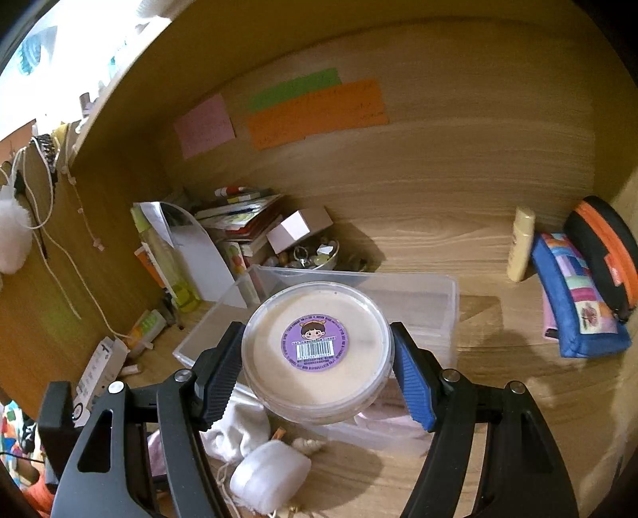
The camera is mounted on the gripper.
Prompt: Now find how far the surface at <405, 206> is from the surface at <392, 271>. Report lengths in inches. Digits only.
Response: 4.2

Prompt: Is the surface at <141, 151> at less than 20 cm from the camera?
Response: no

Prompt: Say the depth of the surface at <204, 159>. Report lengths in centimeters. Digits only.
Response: 39.8

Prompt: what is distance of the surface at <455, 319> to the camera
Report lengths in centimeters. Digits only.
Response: 17.7

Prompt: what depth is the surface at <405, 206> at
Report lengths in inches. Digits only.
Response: 12.7

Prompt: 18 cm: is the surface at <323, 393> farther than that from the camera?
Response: no

